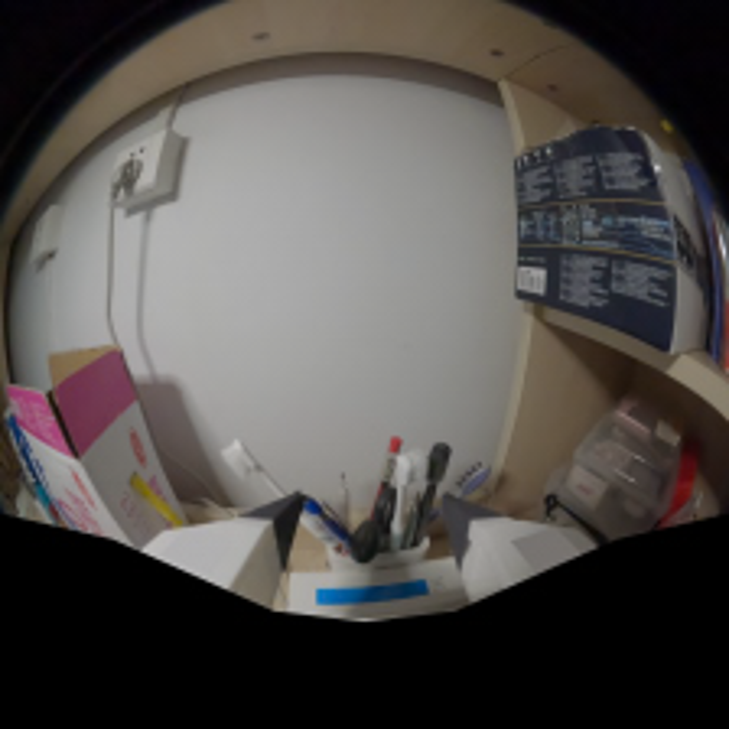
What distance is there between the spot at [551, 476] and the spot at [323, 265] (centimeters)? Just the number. 35.1
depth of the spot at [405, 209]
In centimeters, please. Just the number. 27.0
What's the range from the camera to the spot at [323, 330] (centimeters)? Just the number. 30.3
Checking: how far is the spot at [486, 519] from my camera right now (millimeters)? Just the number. 98
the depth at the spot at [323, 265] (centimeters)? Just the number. 28.0
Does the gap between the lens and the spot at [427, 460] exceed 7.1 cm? Yes.
